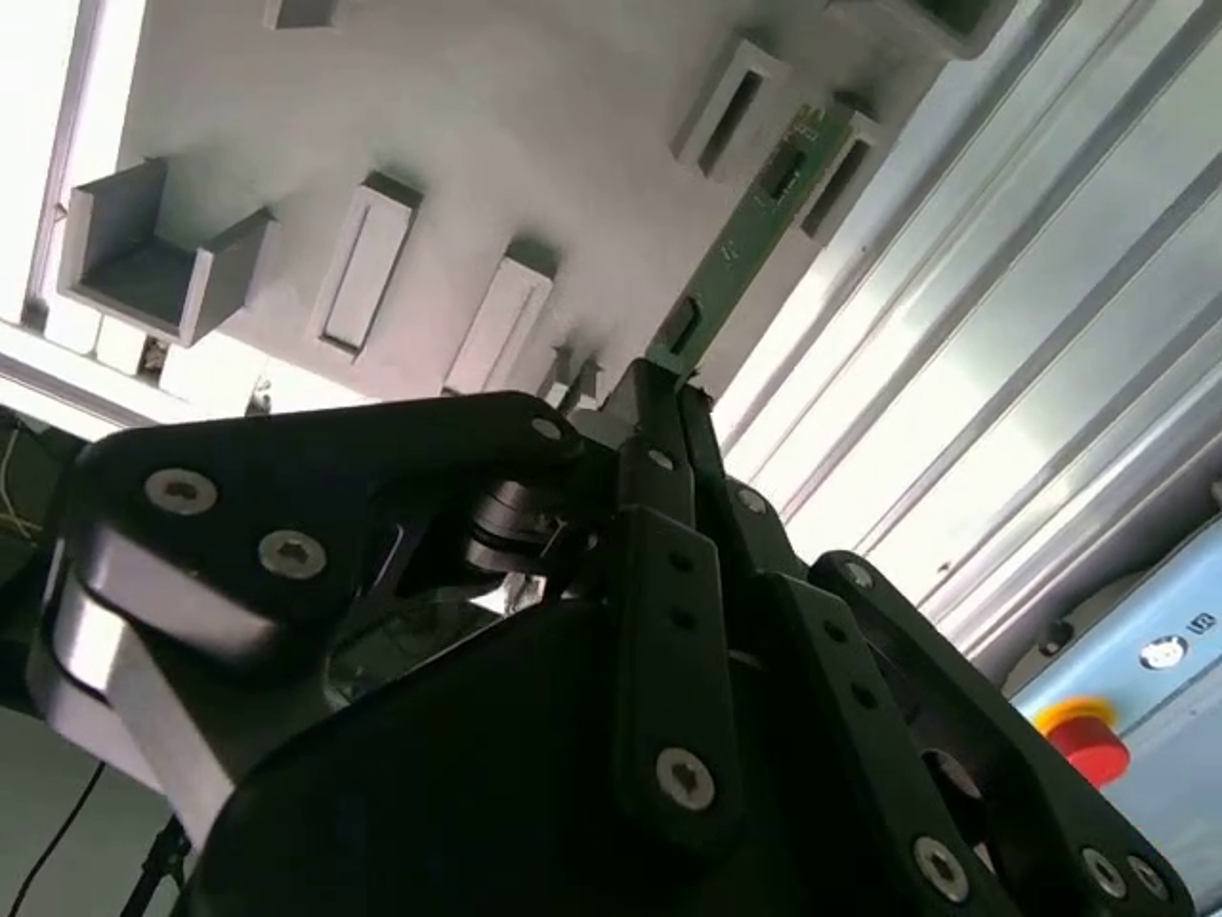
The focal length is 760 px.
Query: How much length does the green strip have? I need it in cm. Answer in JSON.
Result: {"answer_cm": 6.1}
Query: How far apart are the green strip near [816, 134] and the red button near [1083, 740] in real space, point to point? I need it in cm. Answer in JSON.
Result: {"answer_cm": 27.7}
